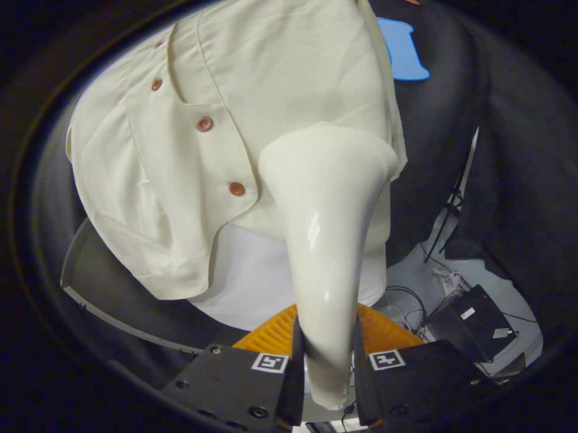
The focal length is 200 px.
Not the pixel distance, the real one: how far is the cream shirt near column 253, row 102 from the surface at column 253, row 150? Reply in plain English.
The actual distance between the cream shirt near column 253, row 102 and the surface at column 253, row 150 is close to 50 millimetres.
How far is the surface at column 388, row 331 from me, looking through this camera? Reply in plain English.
The surface at column 388, row 331 has a depth from the camera of 81 millimetres.
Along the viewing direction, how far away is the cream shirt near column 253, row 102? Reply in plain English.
The camera sees the cream shirt near column 253, row 102 at a depth of 139 millimetres.
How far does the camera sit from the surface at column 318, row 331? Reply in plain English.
The surface at column 318, row 331 is at a depth of 92 millimetres.
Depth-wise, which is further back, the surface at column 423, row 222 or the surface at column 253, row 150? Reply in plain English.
Between the surface at column 423, row 222 and the surface at column 253, row 150, the one lying at greater depth is the surface at column 423, row 222.
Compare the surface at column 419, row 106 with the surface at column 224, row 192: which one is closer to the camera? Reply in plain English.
Looking at the surface at column 419, row 106 and the surface at column 224, row 192, what sits nearer the lens is the surface at column 224, row 192.
